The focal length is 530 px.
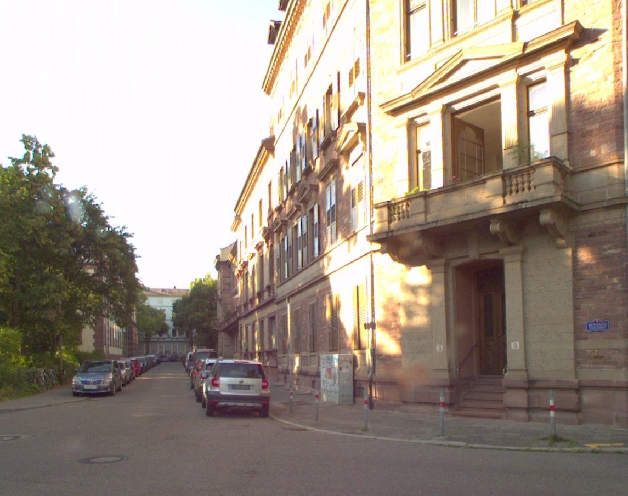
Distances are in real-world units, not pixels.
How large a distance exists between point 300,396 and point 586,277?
38.5ft

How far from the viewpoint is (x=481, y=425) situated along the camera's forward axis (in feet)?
38.1

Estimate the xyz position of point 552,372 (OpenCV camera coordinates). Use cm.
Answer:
(531, 277, 1190)

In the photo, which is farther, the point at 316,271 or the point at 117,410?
the point at 316,271

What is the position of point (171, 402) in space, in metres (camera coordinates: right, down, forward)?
(-5.29, 5.60, 18.82)

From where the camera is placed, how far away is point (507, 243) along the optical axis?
505 inches

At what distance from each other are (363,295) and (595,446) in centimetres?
835

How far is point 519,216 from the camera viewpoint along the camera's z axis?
492 inches

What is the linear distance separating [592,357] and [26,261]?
1070 inches

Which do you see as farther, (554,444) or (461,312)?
(461,312)

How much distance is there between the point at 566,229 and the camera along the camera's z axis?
481 inches

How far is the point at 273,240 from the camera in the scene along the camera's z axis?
1212 inches

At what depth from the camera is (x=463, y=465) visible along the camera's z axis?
23.9ft

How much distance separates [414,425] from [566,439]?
328 centimetres

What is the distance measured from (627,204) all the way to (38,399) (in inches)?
830

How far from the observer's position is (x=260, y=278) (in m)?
35.2

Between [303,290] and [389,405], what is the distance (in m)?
9.68

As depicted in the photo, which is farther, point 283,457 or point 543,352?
point 543,352

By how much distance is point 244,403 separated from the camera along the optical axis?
550 inches

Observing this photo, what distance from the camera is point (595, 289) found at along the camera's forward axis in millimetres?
11782

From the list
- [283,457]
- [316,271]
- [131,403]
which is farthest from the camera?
[316,271]

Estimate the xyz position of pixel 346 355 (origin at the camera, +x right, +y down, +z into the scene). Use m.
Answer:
(1.04, 3.42, 16.93)

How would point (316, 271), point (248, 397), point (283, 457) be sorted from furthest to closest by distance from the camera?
point (316, 271)
point (248, 397)
point (283, 457)
